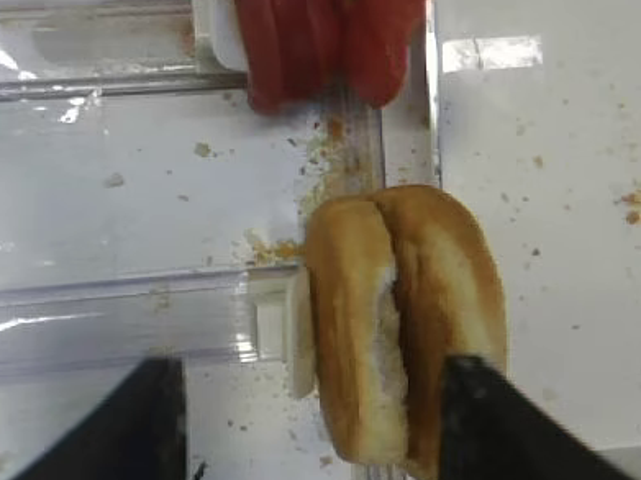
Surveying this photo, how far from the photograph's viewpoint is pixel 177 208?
11.64 inches

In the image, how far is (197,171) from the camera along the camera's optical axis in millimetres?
296

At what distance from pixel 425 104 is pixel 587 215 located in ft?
0.25

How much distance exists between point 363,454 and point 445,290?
0.181ft

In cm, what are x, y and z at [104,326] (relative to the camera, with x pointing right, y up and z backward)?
(-7.9, -3.2, -29.4)

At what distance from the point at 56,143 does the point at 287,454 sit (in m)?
0.14

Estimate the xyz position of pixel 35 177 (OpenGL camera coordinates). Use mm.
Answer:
(-103, 22, -289)

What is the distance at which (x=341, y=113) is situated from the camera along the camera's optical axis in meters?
0.30

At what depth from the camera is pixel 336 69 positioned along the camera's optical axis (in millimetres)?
265

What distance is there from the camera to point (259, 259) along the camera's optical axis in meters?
0.30

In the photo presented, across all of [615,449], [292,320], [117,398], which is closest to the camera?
[117,398]

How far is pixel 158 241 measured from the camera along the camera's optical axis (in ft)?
0.97

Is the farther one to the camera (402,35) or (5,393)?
(5,393)

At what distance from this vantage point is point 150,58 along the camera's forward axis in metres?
0.29

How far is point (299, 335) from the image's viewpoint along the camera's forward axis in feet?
0.80

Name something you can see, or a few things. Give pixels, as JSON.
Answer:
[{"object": "clear plastic rail", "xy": [61, 335]}]

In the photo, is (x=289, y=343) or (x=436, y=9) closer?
(x=289, y=343)

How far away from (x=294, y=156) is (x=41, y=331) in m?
0.11
